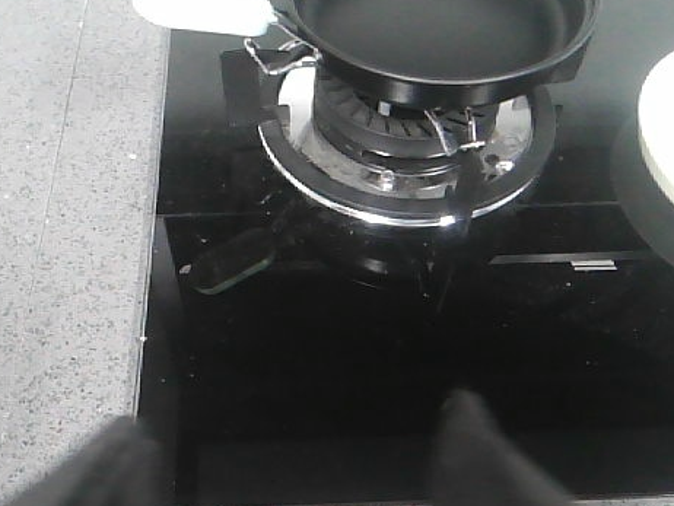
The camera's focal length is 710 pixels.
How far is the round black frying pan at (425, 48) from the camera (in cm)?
34.2
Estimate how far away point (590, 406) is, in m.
0.337
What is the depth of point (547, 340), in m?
0.357
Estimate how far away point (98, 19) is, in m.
0.498
